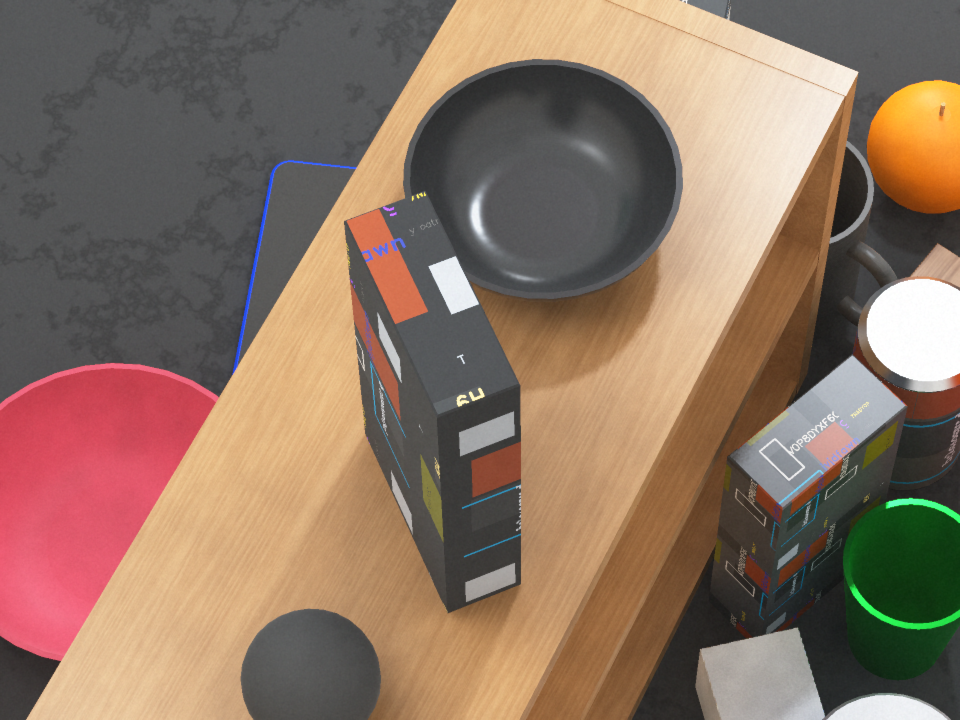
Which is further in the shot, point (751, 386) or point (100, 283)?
point (100, 283)

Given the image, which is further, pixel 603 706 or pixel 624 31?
pixel 603 706

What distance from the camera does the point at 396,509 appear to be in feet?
4.423

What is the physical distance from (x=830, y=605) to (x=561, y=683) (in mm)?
236

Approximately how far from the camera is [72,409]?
1.677 m

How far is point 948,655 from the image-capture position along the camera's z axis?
163.3 centimetres

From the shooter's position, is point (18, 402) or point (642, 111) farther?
point (18, 402)

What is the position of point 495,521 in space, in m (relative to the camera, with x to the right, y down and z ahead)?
(0.006, 0.065, 1.265)

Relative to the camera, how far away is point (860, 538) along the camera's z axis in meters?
1.576

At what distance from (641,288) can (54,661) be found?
1.385 feet

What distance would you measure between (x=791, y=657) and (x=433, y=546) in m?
0.344

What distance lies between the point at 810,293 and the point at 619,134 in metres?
0.228

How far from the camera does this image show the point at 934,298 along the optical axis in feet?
5.225

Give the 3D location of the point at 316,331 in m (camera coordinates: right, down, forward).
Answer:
(-0.072, -0.013, 1.389)

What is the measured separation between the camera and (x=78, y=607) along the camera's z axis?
1.647 metres

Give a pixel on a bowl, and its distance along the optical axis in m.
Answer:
(547, 178), 1.419 m

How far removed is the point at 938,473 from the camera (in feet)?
5.464

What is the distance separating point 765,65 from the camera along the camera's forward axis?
1.451 meters
